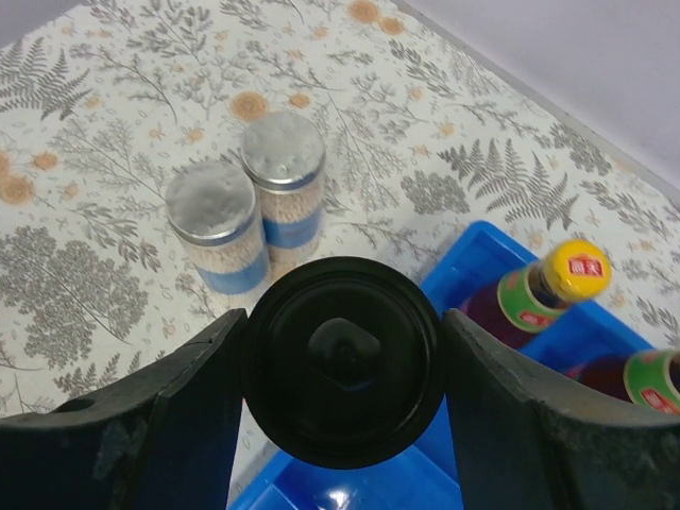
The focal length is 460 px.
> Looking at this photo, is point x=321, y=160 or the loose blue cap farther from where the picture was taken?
no loose blue cap in view
